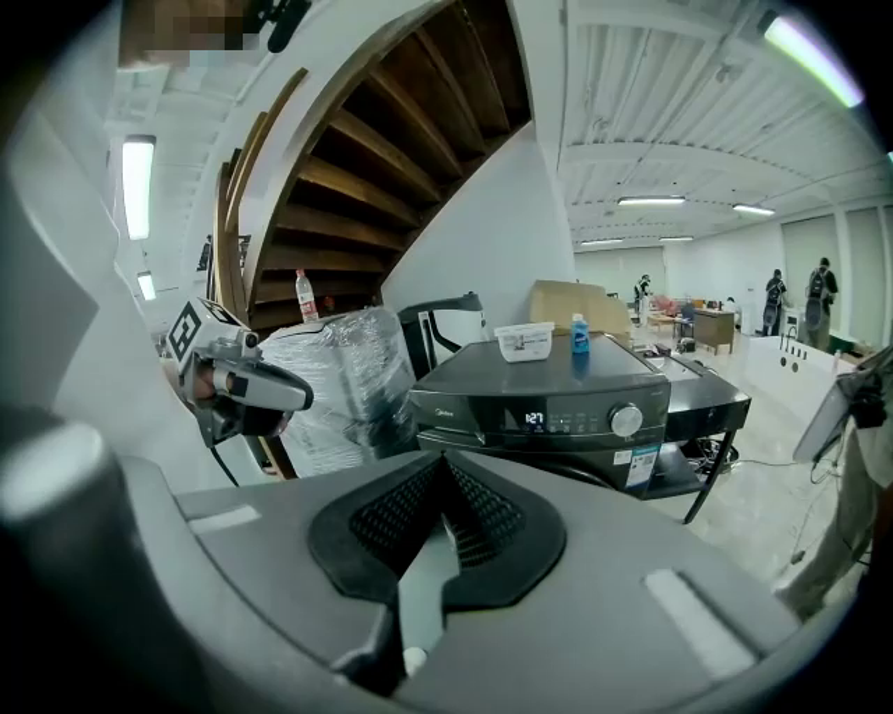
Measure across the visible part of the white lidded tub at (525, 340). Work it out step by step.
Physical span: about 15.3 cm
Edges: (498, 345), (552, 340)
Span in pixels = sqrt((552 - 498)^2 + (345 - 340)^2) = 54 px
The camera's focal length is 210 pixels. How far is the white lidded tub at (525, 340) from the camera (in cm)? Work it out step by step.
Depth = focal length * physical span / span in pixels = 210 * 15.3 / 54 = 59.5 cm
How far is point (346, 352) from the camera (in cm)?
71.6
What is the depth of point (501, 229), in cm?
158.5
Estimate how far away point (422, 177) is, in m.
1.279
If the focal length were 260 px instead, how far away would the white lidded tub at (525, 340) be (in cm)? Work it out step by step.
Depth = focal length * physical span / span in pixels = 260 * 15.3 / 54 = 73.7 cm
